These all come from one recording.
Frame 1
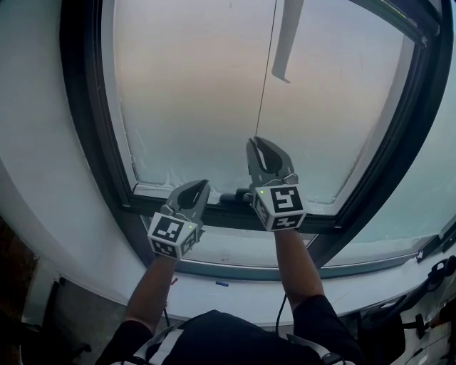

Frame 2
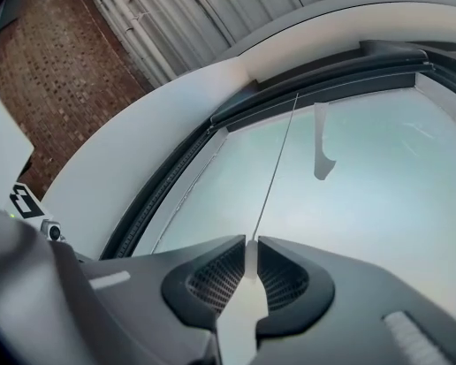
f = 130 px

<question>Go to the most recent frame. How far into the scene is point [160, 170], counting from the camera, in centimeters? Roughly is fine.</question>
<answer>46 cm</answer>
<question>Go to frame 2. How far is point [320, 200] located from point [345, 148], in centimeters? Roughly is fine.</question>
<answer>12 cm</answer>
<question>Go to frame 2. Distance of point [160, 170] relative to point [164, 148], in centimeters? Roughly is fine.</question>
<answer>9 cm</answer>
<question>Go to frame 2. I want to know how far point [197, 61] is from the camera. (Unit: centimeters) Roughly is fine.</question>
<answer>123 cm</answer>
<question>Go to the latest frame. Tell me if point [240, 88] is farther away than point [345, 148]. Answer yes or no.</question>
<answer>yes</answer>
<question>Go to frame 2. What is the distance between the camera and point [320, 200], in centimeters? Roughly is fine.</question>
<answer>16 cm</answer>
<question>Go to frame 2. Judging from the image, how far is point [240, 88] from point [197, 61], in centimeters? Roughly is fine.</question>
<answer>99 cm</answer>
